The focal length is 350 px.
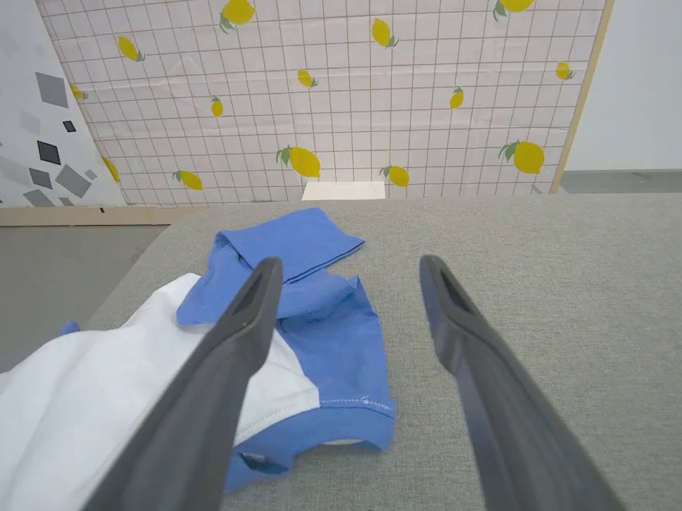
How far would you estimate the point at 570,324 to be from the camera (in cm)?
27.1

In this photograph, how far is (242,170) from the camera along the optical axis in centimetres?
98.8

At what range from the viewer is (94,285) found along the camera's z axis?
37.59 inches

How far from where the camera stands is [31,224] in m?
1.17

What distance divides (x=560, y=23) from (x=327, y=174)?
63.0cm

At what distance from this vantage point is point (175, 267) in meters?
0.38

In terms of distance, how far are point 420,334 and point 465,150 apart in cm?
76.8

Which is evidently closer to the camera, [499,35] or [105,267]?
[499,35]

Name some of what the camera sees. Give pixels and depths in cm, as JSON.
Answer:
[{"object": "T-shirt", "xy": [324, 333], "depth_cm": 27.0}]

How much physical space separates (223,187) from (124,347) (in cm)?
86.4

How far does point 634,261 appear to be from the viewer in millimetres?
324

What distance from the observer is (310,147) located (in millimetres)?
930

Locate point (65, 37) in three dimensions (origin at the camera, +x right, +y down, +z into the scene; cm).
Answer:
(-66.4, -52.5, 78.4)

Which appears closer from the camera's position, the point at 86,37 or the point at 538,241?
the point at 538,241

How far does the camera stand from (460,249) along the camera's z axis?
0.36 meters

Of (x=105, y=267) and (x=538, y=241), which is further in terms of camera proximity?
(x=105, y=267)

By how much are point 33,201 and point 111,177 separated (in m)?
0.34

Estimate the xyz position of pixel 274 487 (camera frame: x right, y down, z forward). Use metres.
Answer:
(-0.038, 0.134, 0.202)
